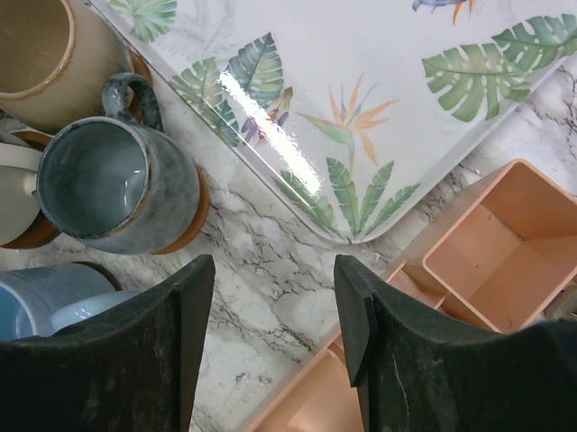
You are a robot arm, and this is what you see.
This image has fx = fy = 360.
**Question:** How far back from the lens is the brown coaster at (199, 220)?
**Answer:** 29.8 cm

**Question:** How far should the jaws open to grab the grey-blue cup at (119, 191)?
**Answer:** 10.2 cm

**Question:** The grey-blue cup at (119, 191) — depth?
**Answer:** 29.7 cm

